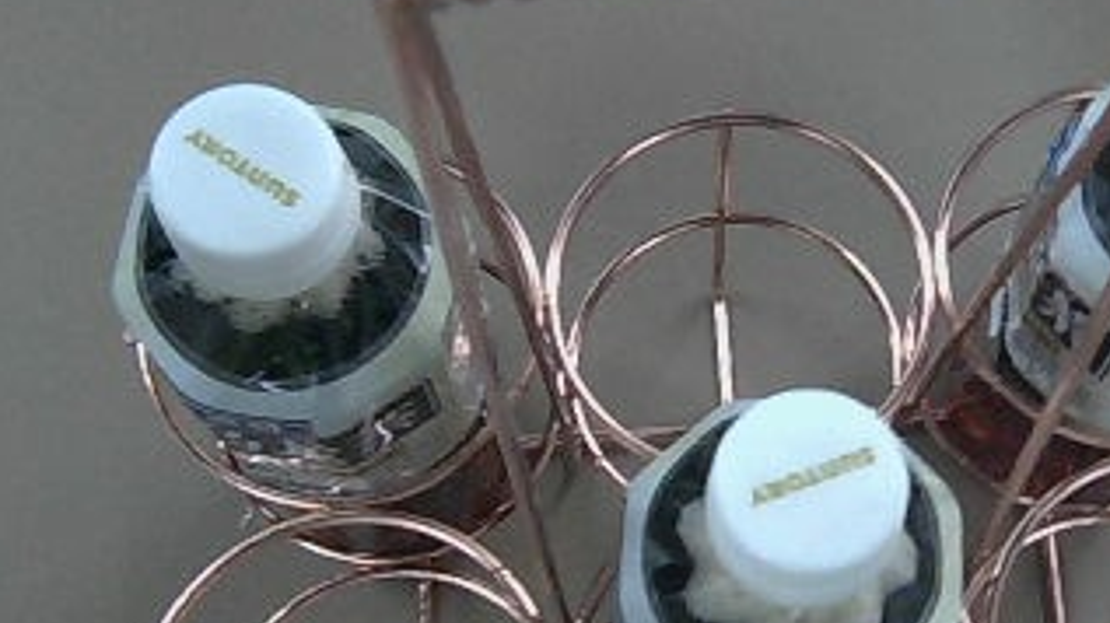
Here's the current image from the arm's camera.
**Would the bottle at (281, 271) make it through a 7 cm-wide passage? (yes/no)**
yes

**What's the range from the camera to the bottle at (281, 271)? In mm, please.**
272 mm

